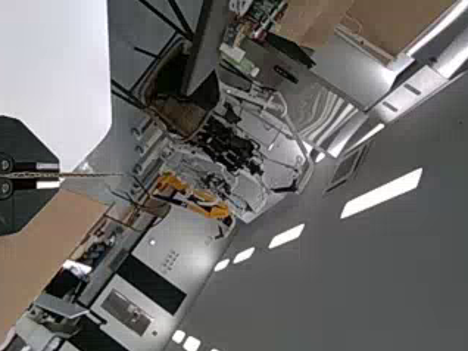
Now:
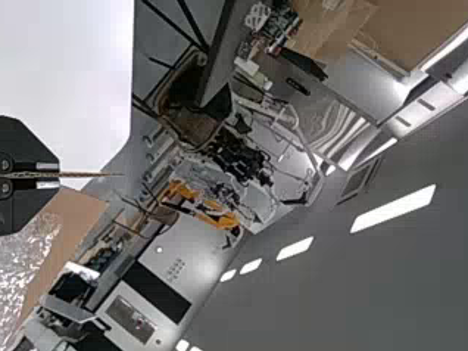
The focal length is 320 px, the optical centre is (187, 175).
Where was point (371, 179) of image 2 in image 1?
[360, 165]
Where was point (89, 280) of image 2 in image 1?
[80, 275]
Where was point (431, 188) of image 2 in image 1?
[418, 171]
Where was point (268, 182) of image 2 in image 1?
[258, 170]
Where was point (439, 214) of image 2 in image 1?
[427, 199]
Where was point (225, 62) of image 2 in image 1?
[210, 49]
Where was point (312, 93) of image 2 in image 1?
[300, 81]
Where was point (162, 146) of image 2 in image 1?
[151, 138]
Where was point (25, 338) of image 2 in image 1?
[17, 336]
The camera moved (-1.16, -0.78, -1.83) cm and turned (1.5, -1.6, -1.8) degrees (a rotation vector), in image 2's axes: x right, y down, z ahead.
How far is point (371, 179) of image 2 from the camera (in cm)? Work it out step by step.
In image 1: (360, 165)
Lens distortion: small
Without the rotation = (360, 165) rotated by (-1.5, 1.6, 1.8) degrees = (372, 179)
Parallax in x = 372 - 371 = 1 px, too small to triangulate
Depth ~ 466.9 cm
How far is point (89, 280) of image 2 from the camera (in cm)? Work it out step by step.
In image 1: (80, 275)
Lens distortion: small
Without the rotation = (80, 275) rotated by (-1.5, 1.6, 1.8) degrees = (86, 280)
Parallax in x = 86 - 89 = -3 px, too small to triangulate
Depth ~ 159.9 cm
